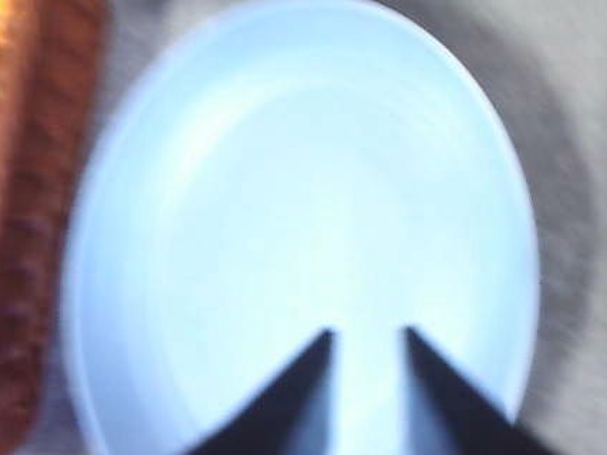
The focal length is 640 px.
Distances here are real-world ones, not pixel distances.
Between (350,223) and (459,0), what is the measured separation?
0.09 meters

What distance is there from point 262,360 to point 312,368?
148mm

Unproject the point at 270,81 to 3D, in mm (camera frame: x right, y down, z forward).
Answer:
(-13, -59, 261)

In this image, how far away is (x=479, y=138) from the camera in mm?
202

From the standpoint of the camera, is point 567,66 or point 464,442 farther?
point 567,66

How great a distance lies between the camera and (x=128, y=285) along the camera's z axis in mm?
277

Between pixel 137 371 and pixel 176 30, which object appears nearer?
pixel 137 371

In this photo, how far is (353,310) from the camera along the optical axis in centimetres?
22.7

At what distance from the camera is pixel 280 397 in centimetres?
9.5

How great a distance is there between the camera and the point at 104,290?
0.27m

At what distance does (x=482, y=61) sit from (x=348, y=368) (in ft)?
0.38

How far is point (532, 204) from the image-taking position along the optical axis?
192mm

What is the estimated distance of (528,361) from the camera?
0.619 feet

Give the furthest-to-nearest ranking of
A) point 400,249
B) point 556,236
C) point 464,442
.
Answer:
1. point 400,249
2. point 556,236
3. point 464,442

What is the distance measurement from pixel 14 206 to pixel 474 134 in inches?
7.60

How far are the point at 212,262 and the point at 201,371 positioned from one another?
4.3 cm

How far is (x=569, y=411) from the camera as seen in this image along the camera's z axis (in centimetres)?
18.1

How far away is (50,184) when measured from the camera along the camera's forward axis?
12.05 inches

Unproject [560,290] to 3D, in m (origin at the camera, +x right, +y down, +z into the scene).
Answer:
(0.076, 0.019, 0.185)

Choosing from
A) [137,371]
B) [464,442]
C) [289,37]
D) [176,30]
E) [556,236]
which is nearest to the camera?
[464,442]

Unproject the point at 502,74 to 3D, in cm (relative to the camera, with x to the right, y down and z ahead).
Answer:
(6.5, -5.0, 20.2)

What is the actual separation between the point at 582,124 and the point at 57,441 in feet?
0.89

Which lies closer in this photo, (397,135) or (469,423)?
(469,423)
